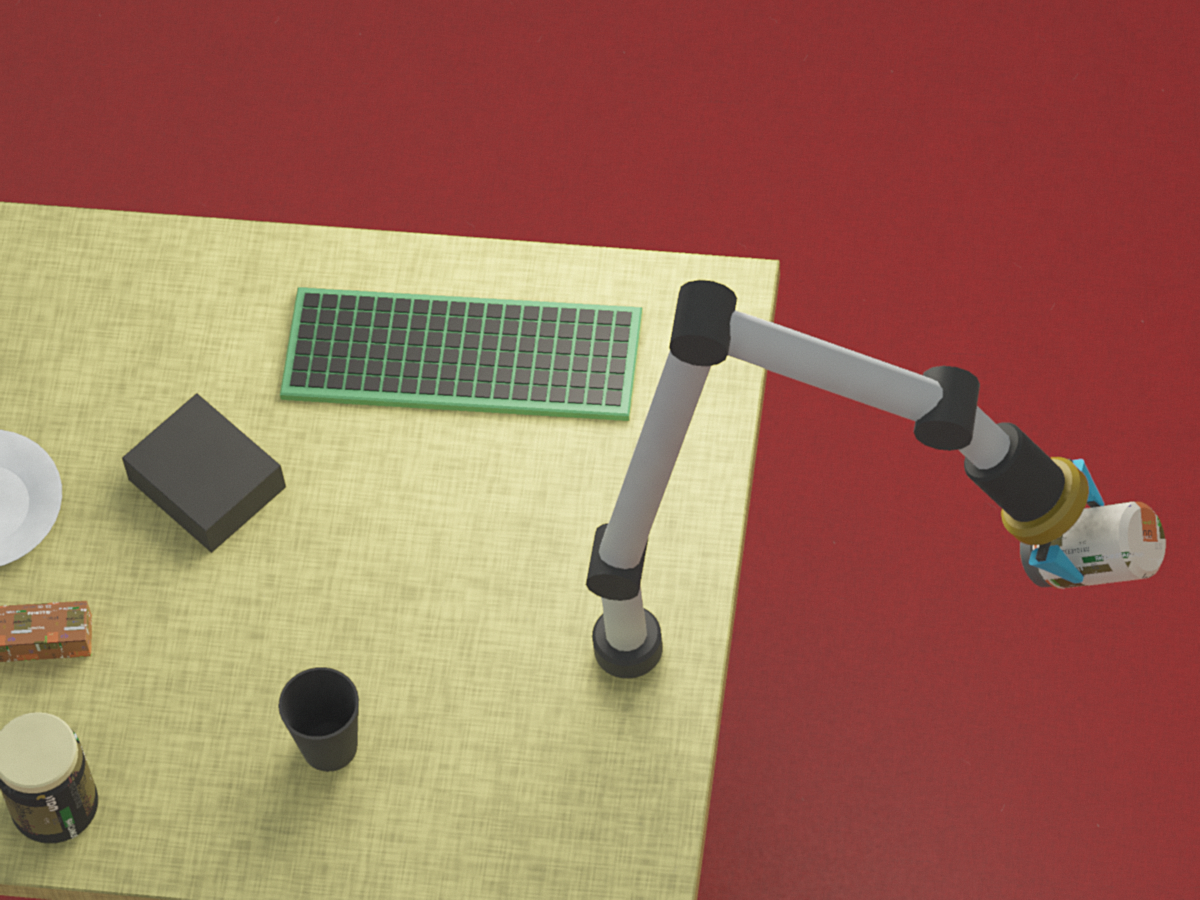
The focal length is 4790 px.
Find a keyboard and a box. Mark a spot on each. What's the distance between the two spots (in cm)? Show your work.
Keyboard: at (462, 353), depth ≈ 487.3 cm
Box: at (204, 472), depth ≈ 478.9 cm
Difference across the image ≈ 28.3 cm
Depth difference = 487.3 - 478.9 = 8.4 cm
Total distance = √(difference across the image² + depth difference²) = √(28.3² + 8.4²) = 29.5 cm
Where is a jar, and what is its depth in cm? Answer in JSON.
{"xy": [46, 778], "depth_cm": 454.2}
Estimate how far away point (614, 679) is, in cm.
469.4
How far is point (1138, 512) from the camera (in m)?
4.336
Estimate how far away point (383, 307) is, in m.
4.907
